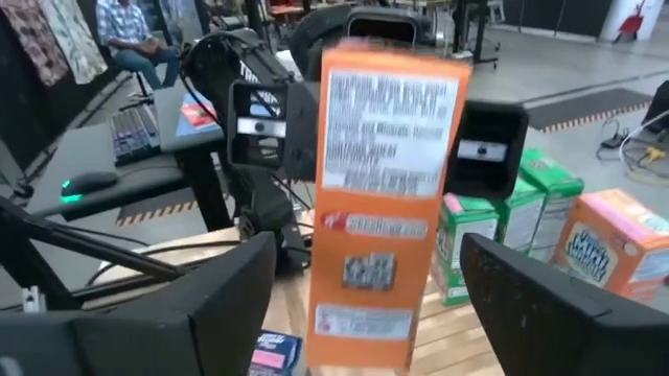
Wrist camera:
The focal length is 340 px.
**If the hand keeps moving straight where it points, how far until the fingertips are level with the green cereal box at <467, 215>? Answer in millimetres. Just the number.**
179

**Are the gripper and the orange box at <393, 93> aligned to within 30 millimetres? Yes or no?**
No

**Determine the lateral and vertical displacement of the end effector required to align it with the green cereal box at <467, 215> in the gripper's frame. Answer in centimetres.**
10.5 to the right, 7.2 down

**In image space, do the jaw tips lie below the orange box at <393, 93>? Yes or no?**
Yes

